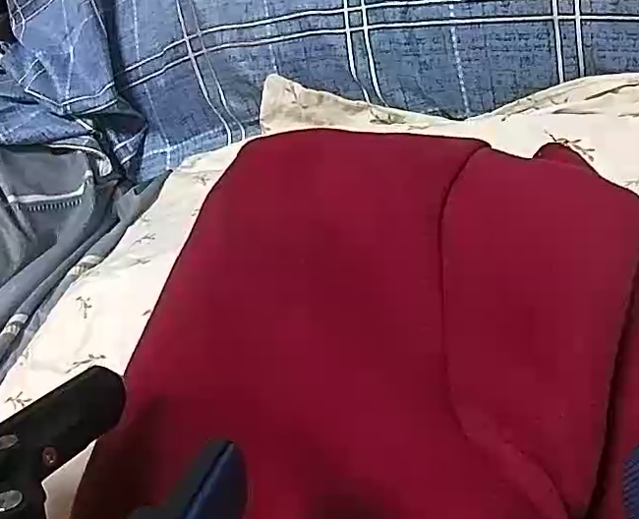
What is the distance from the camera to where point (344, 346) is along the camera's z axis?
0.189m

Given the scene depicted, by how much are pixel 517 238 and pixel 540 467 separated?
0.263 ft

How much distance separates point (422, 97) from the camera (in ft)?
1.402

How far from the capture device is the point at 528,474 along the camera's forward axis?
13.0 centimetres

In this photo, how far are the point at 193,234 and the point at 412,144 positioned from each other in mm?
101

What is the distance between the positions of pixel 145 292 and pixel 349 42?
0.754ft

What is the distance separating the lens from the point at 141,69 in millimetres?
529

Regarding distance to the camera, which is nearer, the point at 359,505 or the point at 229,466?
the point at 229,466

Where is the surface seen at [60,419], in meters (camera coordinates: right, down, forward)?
(-0.071, 0.041, 0.148)

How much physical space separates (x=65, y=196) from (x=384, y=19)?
32.0 cm

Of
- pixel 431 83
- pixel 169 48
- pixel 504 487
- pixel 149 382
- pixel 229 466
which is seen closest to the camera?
pixel 229 466

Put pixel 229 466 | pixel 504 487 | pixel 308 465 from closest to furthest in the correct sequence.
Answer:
1. pixel 229 466
2. pixel 504 487
3. pixel 308 465

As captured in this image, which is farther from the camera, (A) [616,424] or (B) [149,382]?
(B) [149,382]

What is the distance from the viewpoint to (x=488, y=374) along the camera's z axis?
6.26 inches

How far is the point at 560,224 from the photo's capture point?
0.182 m

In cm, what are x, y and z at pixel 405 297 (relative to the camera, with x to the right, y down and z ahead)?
(2.8, 1.2, 19.3)

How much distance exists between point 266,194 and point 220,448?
15.7cm

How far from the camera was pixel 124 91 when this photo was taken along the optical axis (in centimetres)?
54.9

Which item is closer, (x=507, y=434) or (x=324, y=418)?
(x=507, y=434)

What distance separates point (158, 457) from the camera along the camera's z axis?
0.605 feet

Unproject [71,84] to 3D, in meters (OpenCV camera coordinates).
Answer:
(-0.246, -0.168, 0.537)

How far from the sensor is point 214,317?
0.218m

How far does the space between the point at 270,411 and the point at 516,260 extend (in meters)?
0.089
